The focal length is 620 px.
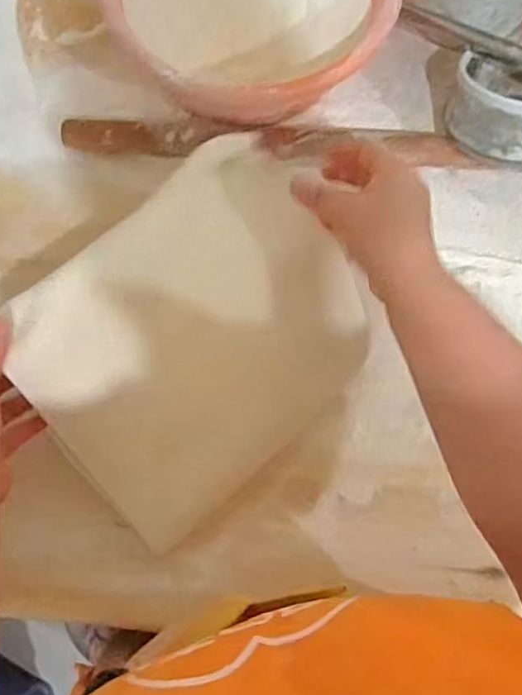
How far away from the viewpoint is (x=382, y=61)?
68.8cm

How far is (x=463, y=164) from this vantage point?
0.633 meters

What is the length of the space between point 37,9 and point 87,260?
1.245ft

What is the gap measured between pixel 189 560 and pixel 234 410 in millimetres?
135

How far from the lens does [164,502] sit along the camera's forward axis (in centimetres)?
51.0

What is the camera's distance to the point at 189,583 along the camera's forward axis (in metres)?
0.517

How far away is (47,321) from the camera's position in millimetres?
462

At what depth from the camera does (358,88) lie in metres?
0.669

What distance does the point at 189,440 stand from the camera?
1.686ft

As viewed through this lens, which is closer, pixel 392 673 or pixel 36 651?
pixel 392 673

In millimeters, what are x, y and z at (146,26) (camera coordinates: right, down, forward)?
(-114, -313, 622)

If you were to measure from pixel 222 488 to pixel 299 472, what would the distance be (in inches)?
2.76

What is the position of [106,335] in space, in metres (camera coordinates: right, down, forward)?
(-0.122, -0.009, 0.481)

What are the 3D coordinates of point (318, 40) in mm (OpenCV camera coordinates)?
(57, -307, 648)

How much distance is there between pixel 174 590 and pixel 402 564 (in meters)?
0.202

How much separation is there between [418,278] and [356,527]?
0.830 ft

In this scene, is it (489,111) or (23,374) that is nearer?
(23,374)

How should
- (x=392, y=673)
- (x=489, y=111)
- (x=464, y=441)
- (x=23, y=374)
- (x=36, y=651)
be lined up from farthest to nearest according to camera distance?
(x=36, y=651), (x=489, y=111), (x=23, y=374), (x=464, y=441), (x=392, y=673)

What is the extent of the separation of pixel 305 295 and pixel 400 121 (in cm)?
26.6

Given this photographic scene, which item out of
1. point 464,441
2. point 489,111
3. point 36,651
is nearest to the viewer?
point 464,441

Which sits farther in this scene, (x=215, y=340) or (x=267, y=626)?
(x=215, y=340)

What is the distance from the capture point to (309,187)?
1.552ft

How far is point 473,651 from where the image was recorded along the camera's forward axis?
0.259 meters
